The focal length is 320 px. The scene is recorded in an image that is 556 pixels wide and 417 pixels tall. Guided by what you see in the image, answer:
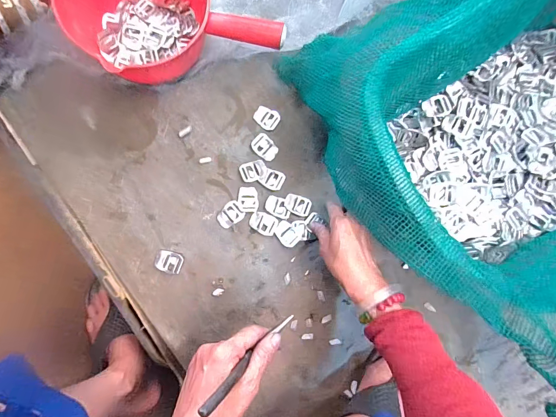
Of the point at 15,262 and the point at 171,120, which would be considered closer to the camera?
the point at 171,120

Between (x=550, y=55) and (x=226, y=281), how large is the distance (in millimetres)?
585

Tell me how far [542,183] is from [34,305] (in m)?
0.845

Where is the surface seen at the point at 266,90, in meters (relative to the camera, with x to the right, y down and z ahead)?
(-0.018, -0.182, 0.497)

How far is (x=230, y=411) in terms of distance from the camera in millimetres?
281

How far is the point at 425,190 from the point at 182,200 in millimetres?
338

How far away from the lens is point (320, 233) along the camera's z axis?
1.430 feet

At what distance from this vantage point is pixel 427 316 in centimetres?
49.3

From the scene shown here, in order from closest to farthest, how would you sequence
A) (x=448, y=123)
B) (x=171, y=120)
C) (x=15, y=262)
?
(x=448, y=123) → (x=171, y=120) → (x=15, y=262)

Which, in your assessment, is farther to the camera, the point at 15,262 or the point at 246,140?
the point at 15,262

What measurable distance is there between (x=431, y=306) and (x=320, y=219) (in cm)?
21.5

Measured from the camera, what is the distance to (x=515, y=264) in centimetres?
41.5

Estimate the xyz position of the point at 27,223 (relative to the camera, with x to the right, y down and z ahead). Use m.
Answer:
(-0.471, 0.027, 0.609)

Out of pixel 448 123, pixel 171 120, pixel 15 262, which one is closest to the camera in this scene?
pixel 448 123

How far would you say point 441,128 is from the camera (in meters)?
0.439

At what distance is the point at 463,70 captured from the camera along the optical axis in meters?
0.429

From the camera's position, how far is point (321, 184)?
1.620 feet

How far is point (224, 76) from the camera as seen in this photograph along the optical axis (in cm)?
49.2

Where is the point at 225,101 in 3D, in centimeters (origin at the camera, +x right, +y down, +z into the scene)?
(-8.0, -16.2, 49.0)

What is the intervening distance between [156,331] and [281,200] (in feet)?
0.835

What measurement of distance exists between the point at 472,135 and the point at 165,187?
0.431 m

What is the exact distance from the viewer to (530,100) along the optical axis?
457 millimetres

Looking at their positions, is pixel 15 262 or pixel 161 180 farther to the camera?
pixel 15 262
